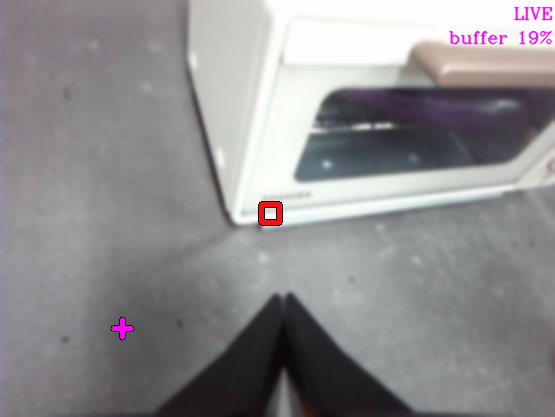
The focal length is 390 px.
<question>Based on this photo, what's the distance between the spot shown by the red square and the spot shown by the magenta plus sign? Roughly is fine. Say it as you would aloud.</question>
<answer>one hundred thirty-eight millimetres</answer>
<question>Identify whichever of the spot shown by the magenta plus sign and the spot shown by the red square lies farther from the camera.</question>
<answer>the spot shown by the red square</answer>
